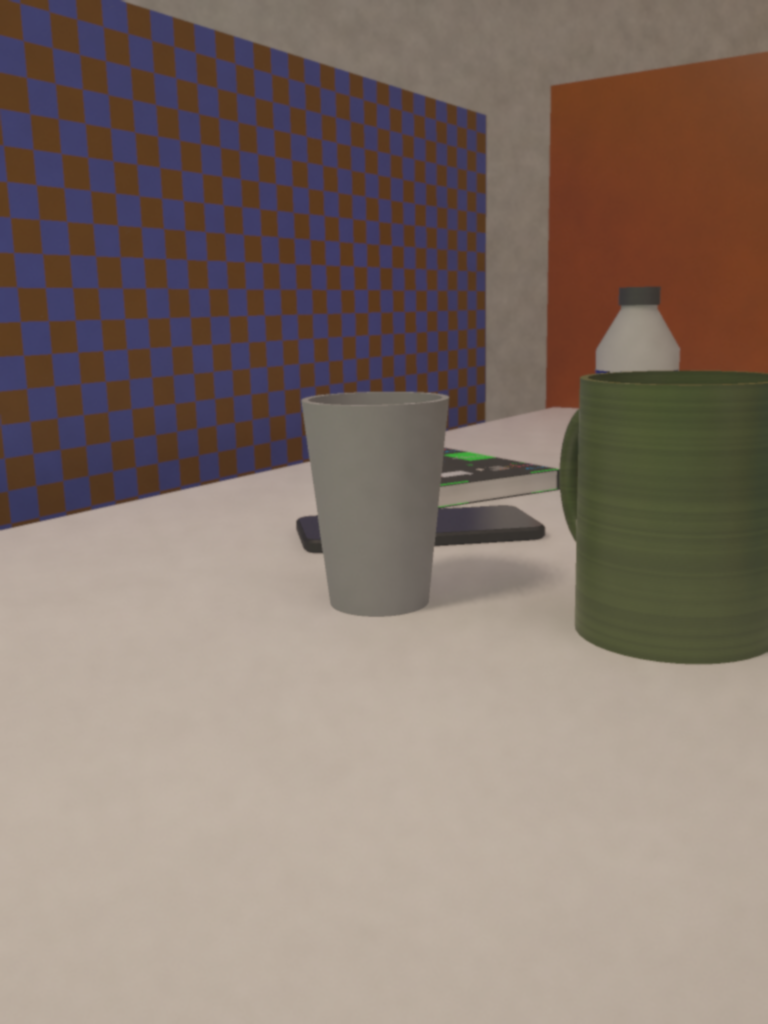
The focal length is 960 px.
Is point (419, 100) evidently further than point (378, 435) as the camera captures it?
Yes

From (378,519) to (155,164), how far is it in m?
0.56

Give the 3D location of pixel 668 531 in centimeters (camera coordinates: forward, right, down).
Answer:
(36.3, 10.8, 0.7)

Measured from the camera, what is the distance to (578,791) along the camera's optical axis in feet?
0.91

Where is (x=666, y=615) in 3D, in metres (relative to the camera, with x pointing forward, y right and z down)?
(0.369, 0.109, 0.040)

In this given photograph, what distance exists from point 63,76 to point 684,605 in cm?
66.2

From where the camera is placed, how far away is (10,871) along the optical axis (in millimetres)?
242

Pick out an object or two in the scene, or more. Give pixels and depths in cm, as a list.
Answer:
- cup (377, 495): 41.8 cm

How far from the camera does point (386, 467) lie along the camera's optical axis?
414 millimetres

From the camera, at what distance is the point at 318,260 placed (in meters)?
1.04

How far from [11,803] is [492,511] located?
0.39 m

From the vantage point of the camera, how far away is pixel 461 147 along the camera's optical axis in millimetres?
1264

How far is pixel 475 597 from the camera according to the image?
18.18 inches

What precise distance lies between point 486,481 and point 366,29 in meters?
2.62

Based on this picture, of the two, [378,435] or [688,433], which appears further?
[378,435]

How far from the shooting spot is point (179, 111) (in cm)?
86.3

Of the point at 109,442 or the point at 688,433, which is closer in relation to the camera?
the point at 688,433

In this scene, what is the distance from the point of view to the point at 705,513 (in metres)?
0.36
